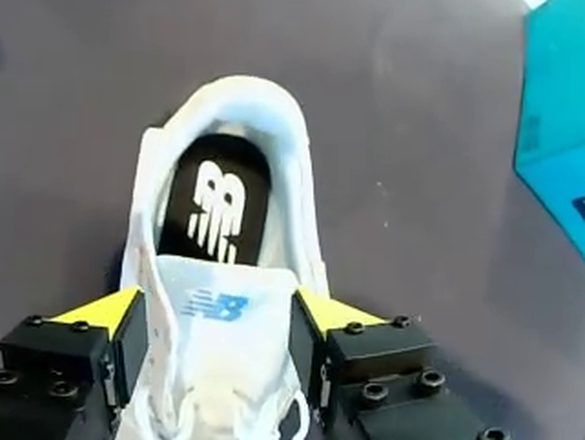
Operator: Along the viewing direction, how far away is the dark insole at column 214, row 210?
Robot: Maybe 212 millimeters.
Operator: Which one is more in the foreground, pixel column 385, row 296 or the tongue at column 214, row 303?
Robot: The tongue at column 214, row 303 is nearer.
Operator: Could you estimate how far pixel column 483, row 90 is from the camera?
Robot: The depth is 381 millimeters.
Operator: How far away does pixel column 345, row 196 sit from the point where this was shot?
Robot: About 294 millimeters from the camera.
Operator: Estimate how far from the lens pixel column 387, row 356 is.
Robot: About 79 millimeters from the camera.
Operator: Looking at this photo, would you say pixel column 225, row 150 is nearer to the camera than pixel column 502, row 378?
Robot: yes
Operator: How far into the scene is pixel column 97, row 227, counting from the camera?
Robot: That's 223 millimeters.
